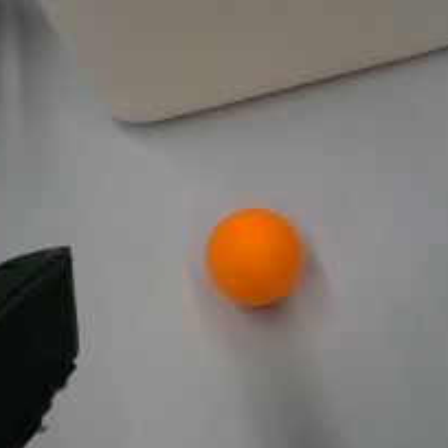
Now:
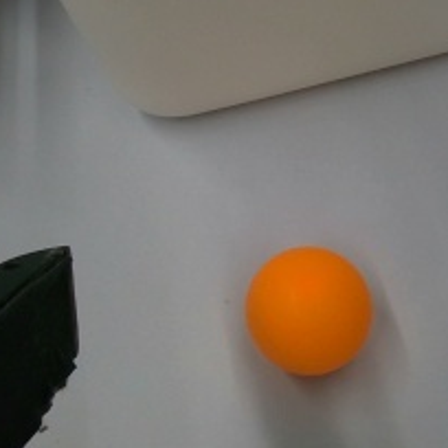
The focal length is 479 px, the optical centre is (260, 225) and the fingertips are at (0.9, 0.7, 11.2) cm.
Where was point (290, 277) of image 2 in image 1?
[239, 230]
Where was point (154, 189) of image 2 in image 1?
[129, 182]
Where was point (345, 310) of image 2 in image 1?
[281, 253]
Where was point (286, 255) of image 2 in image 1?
[236, 215]
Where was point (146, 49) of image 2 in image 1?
[121, 62]
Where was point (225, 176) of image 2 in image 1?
[187, 168]
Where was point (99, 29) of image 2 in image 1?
[85, 46]
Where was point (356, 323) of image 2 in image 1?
[290, 263]
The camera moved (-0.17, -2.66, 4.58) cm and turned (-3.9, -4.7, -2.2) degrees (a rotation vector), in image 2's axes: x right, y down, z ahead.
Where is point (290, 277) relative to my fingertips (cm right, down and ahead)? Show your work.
Match in image 1: (239, 230)
Lens distortion: small
With the camera's turn undone = (239, 230) rotated by (3.9, 4.7, 2.2) degrees = (279, 197)
Disparity in y = 197 - 277 = -80 px
Pixels from centre = 197 - 225 = -28 px
Depth = (focal length * move down - pixels from centre * move ahead) / disparity = (479 * (-2.66) - (-28) * 4.58) / (-80) = (-1274.14 - (-128.24)) / (-80) = -1145.9 / (-80) = 14.3 cm
Right of the camera = (x - centre x) * depth / focal length = (290 - 260) * 14.3 / 479 = 0.9 cm
Down from the camera = (y - centre y) * depth / focal length = (277 - 225) * 14.3 / 479 = 1.6 cm
From the fingertips = (right, down, depth) - fingertips = (0.9, 1.6, 14.3) - (0.9, 0.7, 11.2) = (0.0, 0.9, 3.1) cm
Would closing now pinch that exact spot? no
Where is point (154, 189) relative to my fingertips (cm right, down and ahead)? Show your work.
Match in image 1: (129, 182)
Lens distortion: small
With the camera's turn undone = (129, 182) rotated by (3.9, 4.7, 2.2) degrees = (172, 146)
Disparity in y = 146 - 189 = -43 px
Pixels from centre = 146 - 225 = -79 px
Depth = (focal length * move down - pixels from centre * move ahead) / disparity = (479 * (-2.66) - (-79) * 4.58) / (-43) = (-1274.14 - (-361.82)) / (-43) = -912.32 / (-43) = 21.2 cm
Right of the camera = (x - centre x) * depth / focal length = (154 - 260) * 21.2 / 479 = -4.7 cm
Down from the camera = (y - centre y) * depth / focal length = (189 - 225) * 21.2 / 479 = -1.6 cm
From the fingertips = (right, down, depth) - fingertips = (-4.7, -1.6, 21.2) - (0.9, 0.7, 11.2) = (-5.6, -2.3, 10.0) cm
Would closing now pinch that exact spot? no
